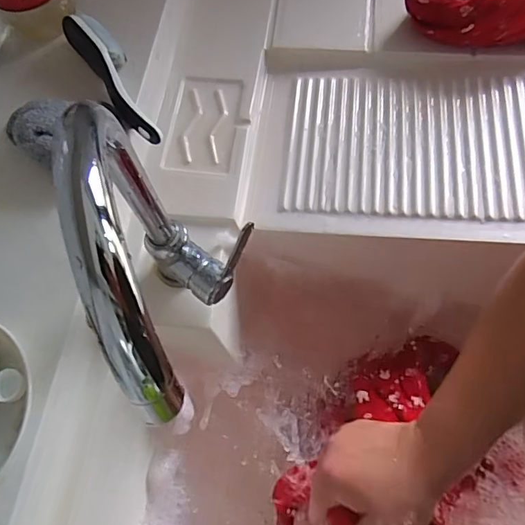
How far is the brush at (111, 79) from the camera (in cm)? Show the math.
Edges: (67, 15), (152, 145)
Actual size across the line of sight ≈ 17.0 cm
Apparent size = √((152 − 67)² + (145 − 15)²) = 155 px
Focal length ≈ 480 px
Depth = focal length × actual size / apparent size = 480 × 17.0 / 155 = 52.6 cm
